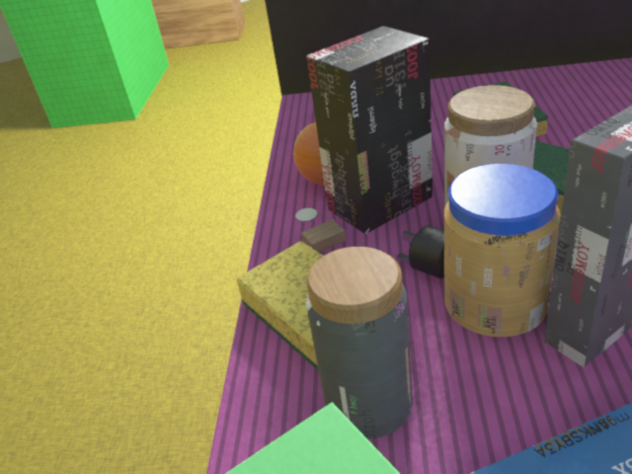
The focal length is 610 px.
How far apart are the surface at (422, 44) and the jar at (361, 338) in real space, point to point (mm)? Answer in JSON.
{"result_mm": 302}
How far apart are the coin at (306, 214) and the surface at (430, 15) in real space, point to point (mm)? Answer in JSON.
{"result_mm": 427}
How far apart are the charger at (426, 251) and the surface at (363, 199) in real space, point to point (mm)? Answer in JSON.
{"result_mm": 90}
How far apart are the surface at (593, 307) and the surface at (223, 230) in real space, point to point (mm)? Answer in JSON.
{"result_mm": 1384}
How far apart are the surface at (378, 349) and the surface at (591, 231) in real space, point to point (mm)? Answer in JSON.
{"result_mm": 153}
